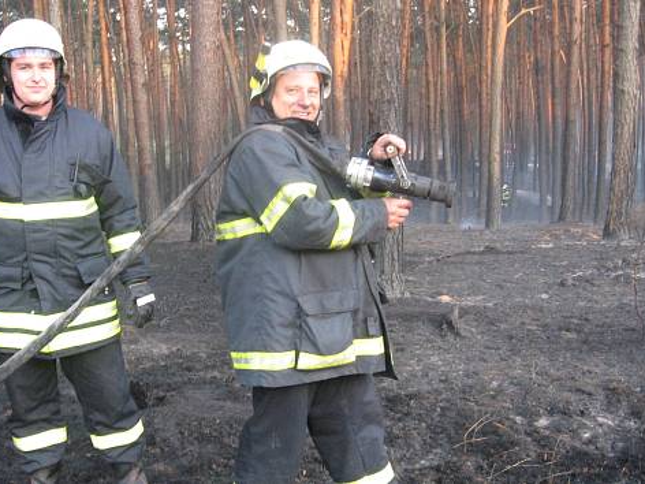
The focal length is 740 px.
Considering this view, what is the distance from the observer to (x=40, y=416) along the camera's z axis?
3.00m

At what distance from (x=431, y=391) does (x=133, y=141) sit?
1517 cm

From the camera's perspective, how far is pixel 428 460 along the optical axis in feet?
11.6

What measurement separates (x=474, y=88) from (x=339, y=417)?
21310 mm

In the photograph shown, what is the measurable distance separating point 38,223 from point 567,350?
3.83 meters

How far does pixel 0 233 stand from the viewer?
2825 millimetres

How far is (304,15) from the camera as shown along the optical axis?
24818 millimetres

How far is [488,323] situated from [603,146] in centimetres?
1059

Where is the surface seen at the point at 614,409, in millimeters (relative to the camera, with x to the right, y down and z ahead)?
(1602, 921, 4154)

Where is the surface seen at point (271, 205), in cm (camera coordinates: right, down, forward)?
(-16, -12, 236)

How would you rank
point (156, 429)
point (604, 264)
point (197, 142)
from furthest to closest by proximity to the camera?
1. point (197, 142)
2. point (604, 264)
3. point (156, 429)

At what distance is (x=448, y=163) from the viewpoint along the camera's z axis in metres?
16.9

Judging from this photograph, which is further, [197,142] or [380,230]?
[197,142]

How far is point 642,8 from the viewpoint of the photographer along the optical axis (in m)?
19.9

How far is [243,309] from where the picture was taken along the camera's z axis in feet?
7.93

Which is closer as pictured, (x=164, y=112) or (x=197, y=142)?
(x=197, y=142)

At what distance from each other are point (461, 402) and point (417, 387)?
36 centimetres

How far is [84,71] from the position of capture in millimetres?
21518

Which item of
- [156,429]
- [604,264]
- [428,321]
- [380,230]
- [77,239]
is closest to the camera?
[380,230]

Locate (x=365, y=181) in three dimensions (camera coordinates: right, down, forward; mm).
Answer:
(148, -210, 2556)

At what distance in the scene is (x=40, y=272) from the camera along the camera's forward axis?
2.84m

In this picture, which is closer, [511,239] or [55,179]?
[55,179]

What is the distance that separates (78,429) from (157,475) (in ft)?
2.61
